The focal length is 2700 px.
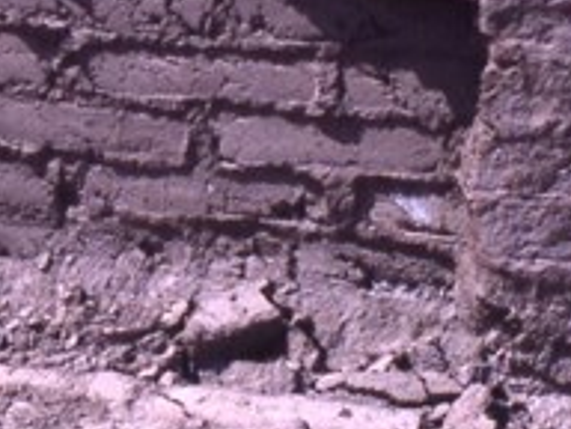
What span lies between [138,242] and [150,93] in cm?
30

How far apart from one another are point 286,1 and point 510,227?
60cm

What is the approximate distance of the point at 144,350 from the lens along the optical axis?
521 centimetres

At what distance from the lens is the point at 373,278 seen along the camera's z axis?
5.28 meters

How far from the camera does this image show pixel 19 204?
5.36 m

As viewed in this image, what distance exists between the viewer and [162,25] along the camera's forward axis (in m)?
5.22

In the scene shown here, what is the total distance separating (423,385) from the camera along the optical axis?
509cm

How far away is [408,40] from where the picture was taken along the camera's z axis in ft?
16.9

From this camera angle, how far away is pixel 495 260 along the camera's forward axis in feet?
16.7

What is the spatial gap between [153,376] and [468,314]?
0.61 metres

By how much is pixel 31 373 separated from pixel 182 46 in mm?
697

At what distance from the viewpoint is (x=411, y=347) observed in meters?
5.19

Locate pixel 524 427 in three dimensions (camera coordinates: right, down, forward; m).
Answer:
(0.44, 0.39, 5.08)

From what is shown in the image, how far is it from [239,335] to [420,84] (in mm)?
588

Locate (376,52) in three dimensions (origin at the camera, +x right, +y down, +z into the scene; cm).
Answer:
(17, -31, 515)

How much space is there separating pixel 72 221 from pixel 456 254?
2.50 ft

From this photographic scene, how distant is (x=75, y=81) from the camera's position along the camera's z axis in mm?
5276

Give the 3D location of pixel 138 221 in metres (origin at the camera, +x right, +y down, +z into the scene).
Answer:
(-0.29, 0.02, 5.32)
